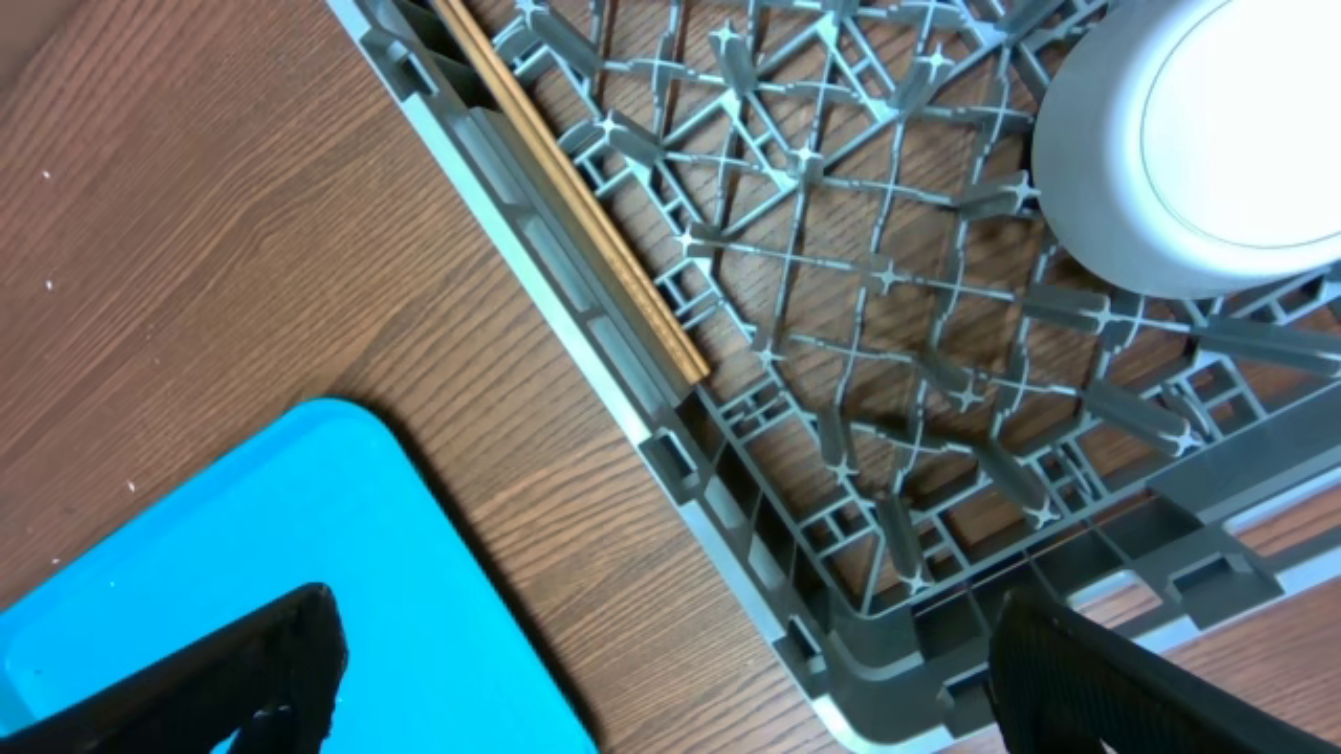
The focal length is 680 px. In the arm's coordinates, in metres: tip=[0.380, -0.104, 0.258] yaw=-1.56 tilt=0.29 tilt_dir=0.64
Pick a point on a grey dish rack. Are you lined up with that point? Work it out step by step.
Grey dish rack: pixel (627, 398)
Where the gripper would land: (756, 346)
Offset right in the image ≈ -0.044 m
Offset up in the image ≈ -0.008 m
Image right, in the arm's axes = (cos(yaw), sin(yaw)) = (cos(-1.56), sin(-1.56)) = (0.011, -1.000)
Image up, in the arm's axes = (-sin(yaw), cos(yaw)) = (1.000, 0.011)
Move = offset right × image right + offset up × image up = -0.044 × (0.011, -1.000) + (-0.008) × (1.000, 0.011) = (-0.008, 0.044) m
Goal = tip + move = (0.380, -0.104) + (-0.008, 0.044) = (0.372, -0.060) m
Length of the move = √((-0.008)² + 0.044²) = 0.045 m
Lined up (within 0.02 m)? 0.045 ≥ 0.02, so no
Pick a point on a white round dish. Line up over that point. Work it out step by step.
White round dish: pixel (1195, 145)
Where the gripper would land: (756, 346)
Offset right in the image ≈ 0.139 m
Offset up in the image ≈ 0.084 m
Image right, in the arm's axes = (cos(yaw), sin(yaw)) = (cos(-1.56), sin(-1.56)) = (0.011, -1.000)
Image up, in the arm's axes = (-sin(yaw), cos(yaw)) = (1.000, 0.011)
Move = offset right × image right + offset up × image up = 0.139 × (0.011, -1.000) + 0.084 × (1.000, 0.011) = (0.086, -0.138) m
Goal = tip + move = (0.380, -0.104) + (0.086, -0.138) = (0.466, -0.242) m
Length of the move = √(0.086² + (-0.138)²) = 0.163 m
Lined up already (within 0.02 m)? 0.163 ≥ 0.02, so no
